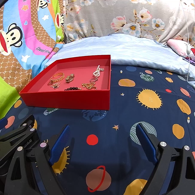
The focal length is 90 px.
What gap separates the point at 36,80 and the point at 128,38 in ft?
3.175

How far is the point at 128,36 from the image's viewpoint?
840 millimetres

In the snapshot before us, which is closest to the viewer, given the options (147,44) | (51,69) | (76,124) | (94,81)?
(76,124)

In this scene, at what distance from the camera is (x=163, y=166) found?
3.6 centimetres

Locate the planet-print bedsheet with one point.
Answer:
[133, 105]

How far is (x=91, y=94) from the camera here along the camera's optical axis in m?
0.160

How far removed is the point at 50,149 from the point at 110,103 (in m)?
0.155

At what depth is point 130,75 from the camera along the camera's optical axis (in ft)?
0.961

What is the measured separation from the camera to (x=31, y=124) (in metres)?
0.114

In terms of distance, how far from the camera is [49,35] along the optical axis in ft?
1.740

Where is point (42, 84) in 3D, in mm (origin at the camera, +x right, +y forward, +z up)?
(-197, 291, 49)

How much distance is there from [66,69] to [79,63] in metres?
0.063

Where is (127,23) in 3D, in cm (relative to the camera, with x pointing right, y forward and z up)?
(31.6, 75.8, 84.2)

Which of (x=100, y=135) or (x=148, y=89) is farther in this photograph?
(x=148, y=89)

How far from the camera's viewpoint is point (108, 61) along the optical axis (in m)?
0.342

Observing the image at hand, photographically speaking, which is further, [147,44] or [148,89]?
[147,44]

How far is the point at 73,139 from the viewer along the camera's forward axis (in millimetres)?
141

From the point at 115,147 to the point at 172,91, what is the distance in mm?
240
